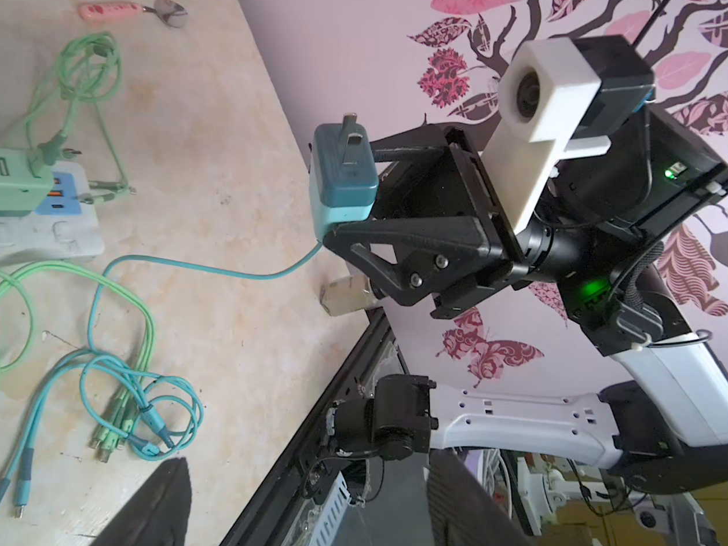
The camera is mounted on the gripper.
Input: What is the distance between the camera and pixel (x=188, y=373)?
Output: Close to 37.8 centimetres.
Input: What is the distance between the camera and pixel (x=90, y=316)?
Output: Close to 30.1 centimetres.
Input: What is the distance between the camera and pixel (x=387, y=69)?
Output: Close to 73.4 centimetres.
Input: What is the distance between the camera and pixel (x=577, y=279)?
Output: Close to 30.9 centimetres.
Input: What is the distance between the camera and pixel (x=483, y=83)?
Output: Close to 69.9 centimetres.
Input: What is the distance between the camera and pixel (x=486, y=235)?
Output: Close to 21.2 centimetres.
